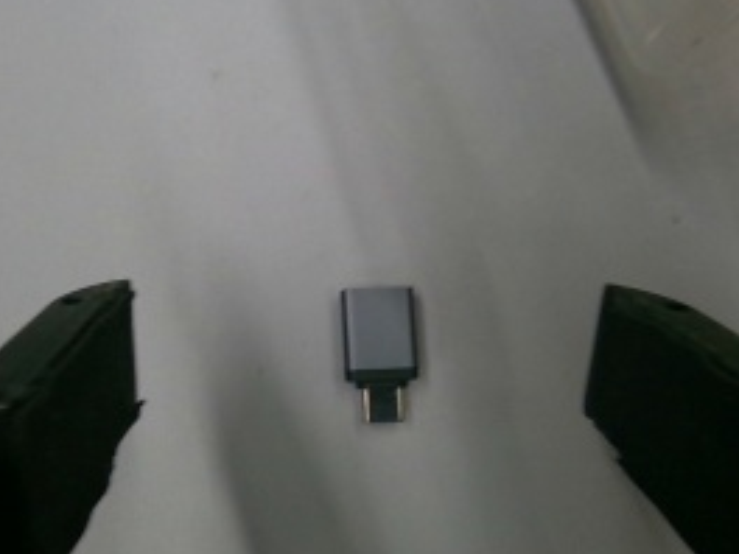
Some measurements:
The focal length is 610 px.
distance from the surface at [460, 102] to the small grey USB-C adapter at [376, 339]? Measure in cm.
About 6 cm.
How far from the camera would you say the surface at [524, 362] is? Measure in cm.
Roughly 13 cm from the viewpoint.
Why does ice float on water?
Ice is less dense than liquid water.
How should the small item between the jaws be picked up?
Gently, by the sides of its body
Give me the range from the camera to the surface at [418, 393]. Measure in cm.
13 cm from the camera.
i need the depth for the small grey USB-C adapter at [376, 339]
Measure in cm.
Roughly 12 cm.
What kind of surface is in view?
A plain, pale grey surface
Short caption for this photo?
A small USB adapter between gripper jaws
